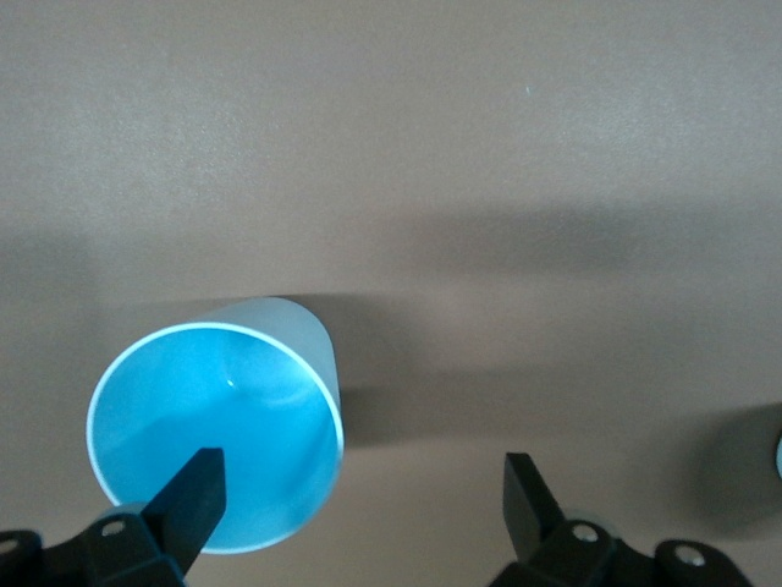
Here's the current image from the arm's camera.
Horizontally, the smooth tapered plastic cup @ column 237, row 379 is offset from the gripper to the left.
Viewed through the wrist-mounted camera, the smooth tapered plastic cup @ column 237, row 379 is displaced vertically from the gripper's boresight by 2.0 centimetres up.
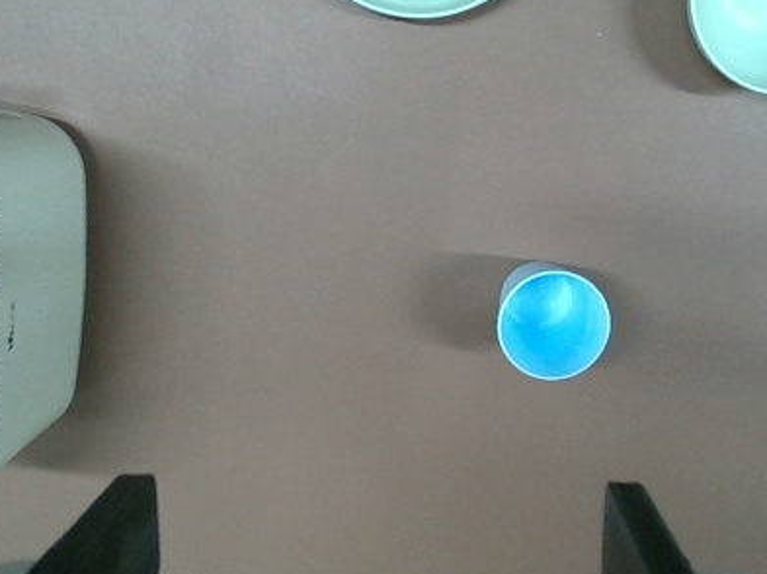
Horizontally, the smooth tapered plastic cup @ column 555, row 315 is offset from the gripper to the right.
